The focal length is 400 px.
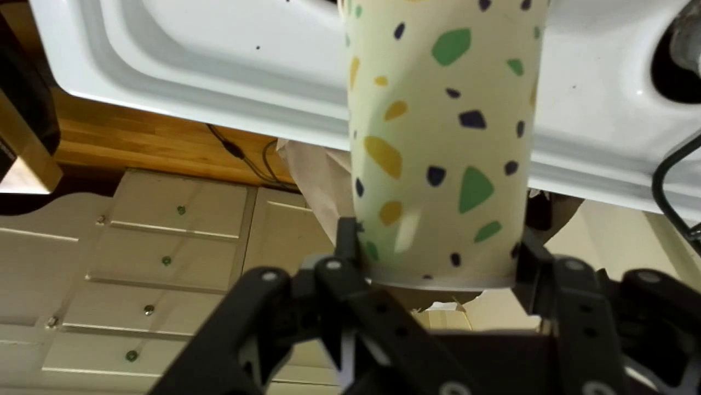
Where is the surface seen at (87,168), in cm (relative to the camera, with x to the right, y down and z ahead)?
(-116.4, -13.4, 175.8)

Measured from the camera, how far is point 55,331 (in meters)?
1.33

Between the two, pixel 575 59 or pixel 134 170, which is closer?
pixel 575 59

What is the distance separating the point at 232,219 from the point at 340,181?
1319 mm

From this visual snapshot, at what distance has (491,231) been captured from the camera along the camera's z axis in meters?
0.13

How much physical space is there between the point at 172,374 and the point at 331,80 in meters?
0.21

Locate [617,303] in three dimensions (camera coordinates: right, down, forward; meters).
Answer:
(0.075, 0.030, 0.114)

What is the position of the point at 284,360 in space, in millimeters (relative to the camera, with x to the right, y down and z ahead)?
(-20, 47, 117)

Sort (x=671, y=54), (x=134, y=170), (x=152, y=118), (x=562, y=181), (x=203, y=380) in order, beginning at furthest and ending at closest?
(x=134, y=170) → (x=152, y=118) → (x=562, y=181) → (x=671, y=54) → (x=203, y=380)

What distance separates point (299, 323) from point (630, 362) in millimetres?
95

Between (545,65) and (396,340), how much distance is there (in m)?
0.23

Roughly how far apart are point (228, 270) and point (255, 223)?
0.805 ft

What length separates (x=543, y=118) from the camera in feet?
0.93

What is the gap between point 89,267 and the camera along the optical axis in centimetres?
147.1

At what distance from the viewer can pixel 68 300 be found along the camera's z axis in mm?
1390

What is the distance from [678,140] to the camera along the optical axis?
0.987 ft

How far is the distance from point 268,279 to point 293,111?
163 millimetres

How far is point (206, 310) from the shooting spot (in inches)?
58.35

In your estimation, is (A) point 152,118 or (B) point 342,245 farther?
(A) point 152,118

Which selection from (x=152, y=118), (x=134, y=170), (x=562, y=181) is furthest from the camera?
(x=134, y=170)

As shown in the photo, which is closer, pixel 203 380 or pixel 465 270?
pixel 203 380

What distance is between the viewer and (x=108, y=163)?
5.699 feet

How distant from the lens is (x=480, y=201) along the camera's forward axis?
126mm
